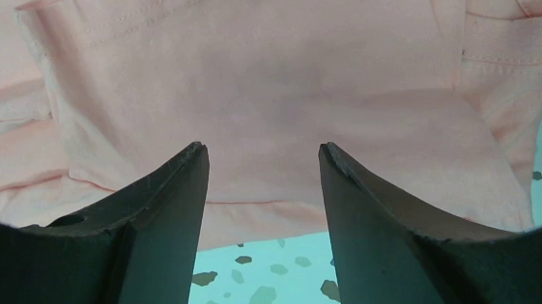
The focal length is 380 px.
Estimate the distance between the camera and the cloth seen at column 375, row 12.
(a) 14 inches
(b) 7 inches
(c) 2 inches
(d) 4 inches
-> (b)
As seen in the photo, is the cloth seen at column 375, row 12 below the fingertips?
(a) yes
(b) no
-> (b)
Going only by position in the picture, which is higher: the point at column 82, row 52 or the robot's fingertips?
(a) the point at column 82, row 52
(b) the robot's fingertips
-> (a)
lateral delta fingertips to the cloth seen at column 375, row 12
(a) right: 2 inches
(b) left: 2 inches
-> (a)
